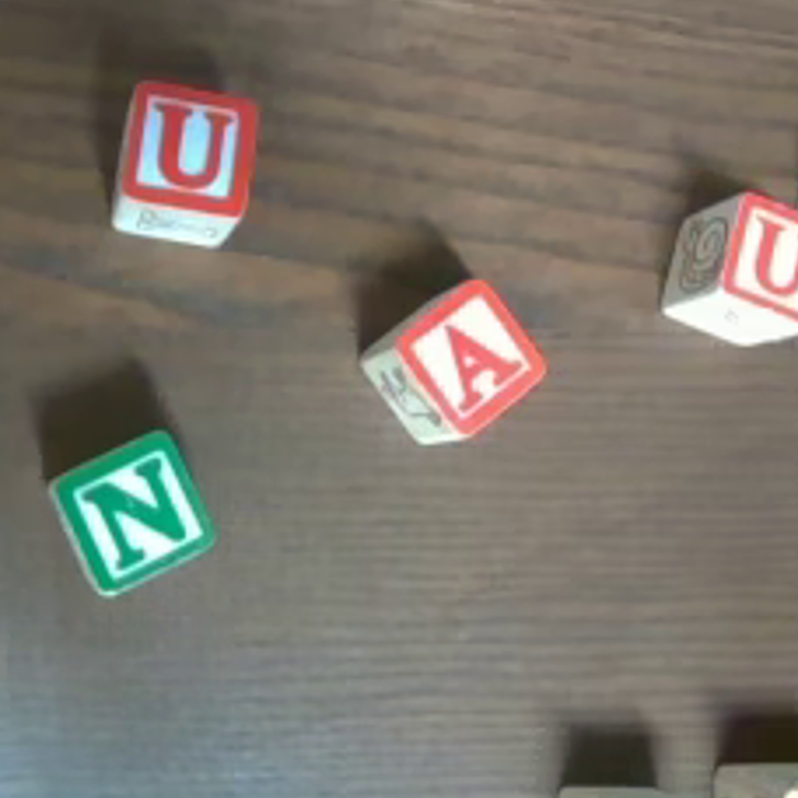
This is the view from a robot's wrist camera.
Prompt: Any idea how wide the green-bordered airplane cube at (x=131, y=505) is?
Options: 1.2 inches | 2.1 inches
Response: 1.2 inches

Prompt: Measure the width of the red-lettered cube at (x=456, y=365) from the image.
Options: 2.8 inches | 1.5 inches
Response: 1.5 inches

